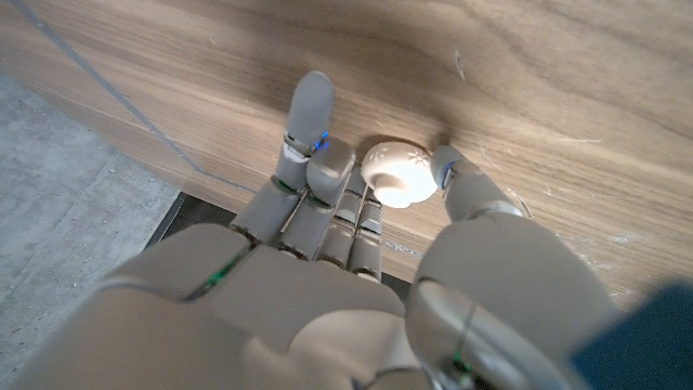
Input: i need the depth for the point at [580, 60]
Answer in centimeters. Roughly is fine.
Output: 8 cm.
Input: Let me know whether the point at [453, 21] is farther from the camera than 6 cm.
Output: Yep.
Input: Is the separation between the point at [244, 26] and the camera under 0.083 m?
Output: Nope.
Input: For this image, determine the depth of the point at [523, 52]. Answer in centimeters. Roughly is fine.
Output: 8 cm.
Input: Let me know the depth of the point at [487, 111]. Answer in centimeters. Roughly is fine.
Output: 11 cm.
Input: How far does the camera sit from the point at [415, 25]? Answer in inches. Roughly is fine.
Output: 4 in.
